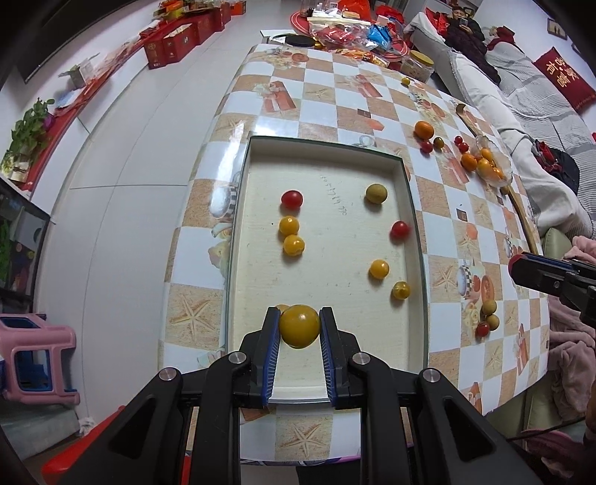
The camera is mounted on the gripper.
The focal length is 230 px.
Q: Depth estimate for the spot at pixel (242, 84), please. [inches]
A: 12.8 inches.
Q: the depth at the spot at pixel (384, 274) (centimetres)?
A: 24.4 centimetres.
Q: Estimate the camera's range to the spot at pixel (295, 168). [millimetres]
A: 284 millimetres.
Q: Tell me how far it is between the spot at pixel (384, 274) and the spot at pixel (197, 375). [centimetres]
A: 21.9 centimetres.
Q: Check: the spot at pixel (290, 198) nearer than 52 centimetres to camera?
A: Yes.
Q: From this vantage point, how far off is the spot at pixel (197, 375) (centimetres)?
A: 7.1 centimetres.
